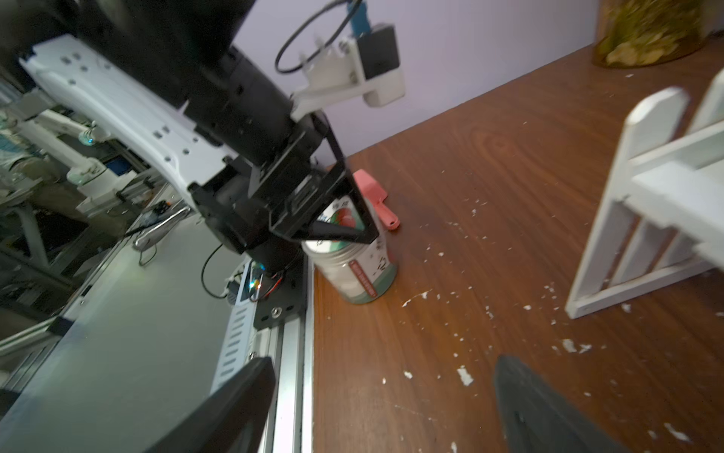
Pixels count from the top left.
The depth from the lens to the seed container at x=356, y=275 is 27 cm.
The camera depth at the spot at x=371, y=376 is 25 cm.
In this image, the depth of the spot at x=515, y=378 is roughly 8 cm.
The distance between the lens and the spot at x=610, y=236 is 16 cm.
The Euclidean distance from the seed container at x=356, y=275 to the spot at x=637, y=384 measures 23 cm.
